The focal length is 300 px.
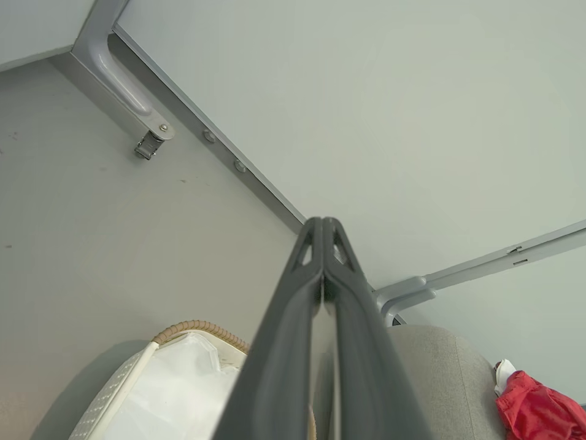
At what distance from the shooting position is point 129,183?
597mm

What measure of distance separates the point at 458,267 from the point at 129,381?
819mm

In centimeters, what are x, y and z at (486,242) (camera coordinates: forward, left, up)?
(74.7, -51.1, -5.8)

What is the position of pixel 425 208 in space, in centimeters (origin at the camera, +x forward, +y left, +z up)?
(73.0, -33.4, 2.9)

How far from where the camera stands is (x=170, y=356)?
1.353ft

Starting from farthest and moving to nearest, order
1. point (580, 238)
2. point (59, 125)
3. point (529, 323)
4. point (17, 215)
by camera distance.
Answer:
point (529, 323)
point (580, 238)
point (59, 125)
point (17, 215)

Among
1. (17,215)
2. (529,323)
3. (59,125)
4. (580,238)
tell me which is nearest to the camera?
(17,215)

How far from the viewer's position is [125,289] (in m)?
0.51

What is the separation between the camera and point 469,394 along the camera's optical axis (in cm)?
50.2

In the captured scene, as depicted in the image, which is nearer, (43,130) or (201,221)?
(43,130)

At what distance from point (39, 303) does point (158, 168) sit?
0.34 m

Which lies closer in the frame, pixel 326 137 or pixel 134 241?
pixel 134 241

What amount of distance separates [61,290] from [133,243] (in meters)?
0.14

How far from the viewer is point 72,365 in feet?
1.34

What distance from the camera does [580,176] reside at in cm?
59.0

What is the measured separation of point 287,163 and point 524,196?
564 millimetres

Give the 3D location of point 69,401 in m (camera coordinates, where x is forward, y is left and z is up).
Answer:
(0.388, 0.296, -0.240)

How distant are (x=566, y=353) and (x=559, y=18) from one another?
1.05 metres

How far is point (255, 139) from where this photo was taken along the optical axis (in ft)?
2.37

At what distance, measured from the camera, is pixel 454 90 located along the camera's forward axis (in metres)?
0.56

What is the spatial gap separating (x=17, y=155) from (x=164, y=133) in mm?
236

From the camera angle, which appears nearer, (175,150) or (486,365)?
(486,365)

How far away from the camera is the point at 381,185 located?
2.356 feet
